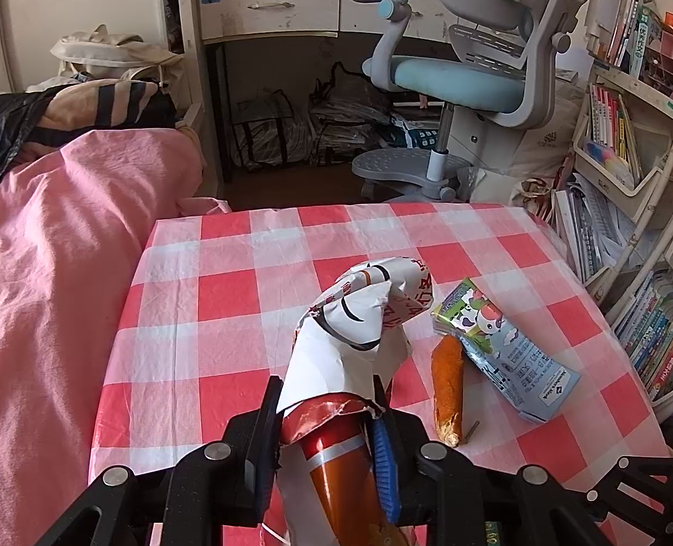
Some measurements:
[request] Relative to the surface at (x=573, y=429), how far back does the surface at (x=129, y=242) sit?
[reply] 4.7 in.
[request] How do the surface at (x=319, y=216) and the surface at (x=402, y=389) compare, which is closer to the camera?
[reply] Should be the surface at (x=402, y=389).
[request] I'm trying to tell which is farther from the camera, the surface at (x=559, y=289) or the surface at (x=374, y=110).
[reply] I'd go with the surface at (x=374, y=110).
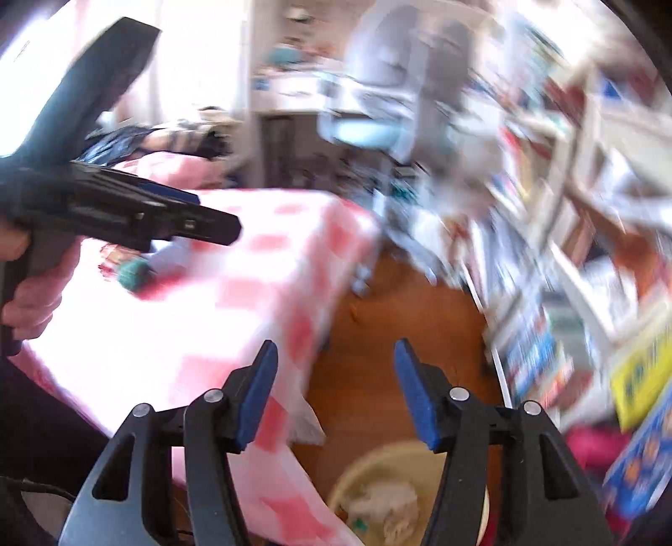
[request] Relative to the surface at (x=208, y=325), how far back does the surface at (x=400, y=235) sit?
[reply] 28.8 in.
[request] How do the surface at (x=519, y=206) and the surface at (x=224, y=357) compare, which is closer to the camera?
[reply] Should be the surface at (x=224, y=357).
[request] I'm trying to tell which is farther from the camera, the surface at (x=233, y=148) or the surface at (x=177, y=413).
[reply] I'd go with the surface at (x=233, y=148).
